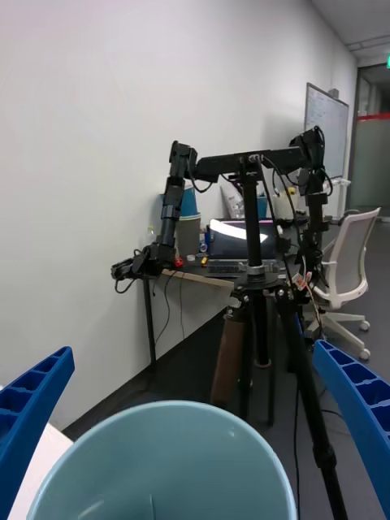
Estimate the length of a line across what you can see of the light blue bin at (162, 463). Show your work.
True size ≈ 15.7 cm
Edges: (58, 460), (279, 460)
Apparent size = 279 - 58 = 221 px
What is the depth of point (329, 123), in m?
3.40
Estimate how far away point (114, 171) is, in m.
1.56
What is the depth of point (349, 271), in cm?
207.5
